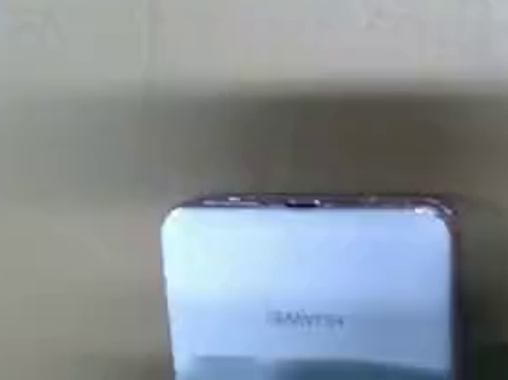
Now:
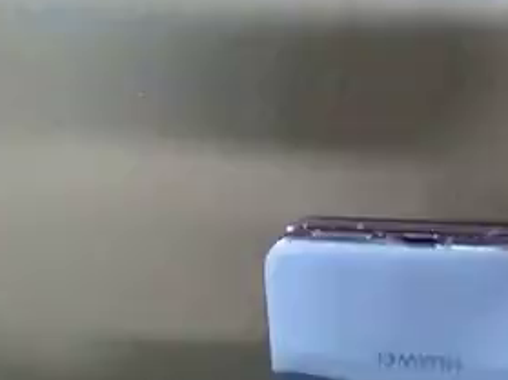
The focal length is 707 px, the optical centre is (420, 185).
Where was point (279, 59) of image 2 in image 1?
[90, 47]
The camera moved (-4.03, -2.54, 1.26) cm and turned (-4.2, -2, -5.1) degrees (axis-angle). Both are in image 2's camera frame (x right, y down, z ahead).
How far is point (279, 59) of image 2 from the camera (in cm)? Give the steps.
Match in image 1: (90, 47)
Lens distortion: small
Without the rotation = (90, 47) rotated by (4.2, 2, 5.1) degrees = (130, -33)
Shift in x = 130 - 279 = -149 px
Pixels from centre = 130 - 420 = -290 px
Depth = (focal length · move right - pixels from centre · move ahead) / shift = (707 · (-4.03) - (-290) · 1.26) / (-149) = (-2849.21 - (-365.4)) / (-149) = -2483.81 / (-149) = 16.7 cm
